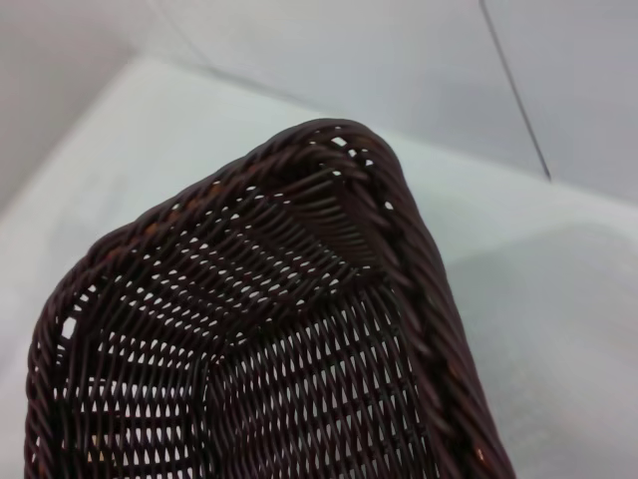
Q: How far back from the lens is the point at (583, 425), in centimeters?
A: Roughly 30.9 cm from the viewpoint.
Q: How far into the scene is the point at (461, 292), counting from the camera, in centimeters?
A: 37.7 cm from the camera.
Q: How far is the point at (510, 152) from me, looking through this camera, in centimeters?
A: About 38.2 cm.
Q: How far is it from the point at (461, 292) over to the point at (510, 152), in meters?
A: It comes to 0.094 m.
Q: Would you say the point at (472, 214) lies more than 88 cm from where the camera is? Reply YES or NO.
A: NO
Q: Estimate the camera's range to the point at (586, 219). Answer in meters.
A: 0.361 m.
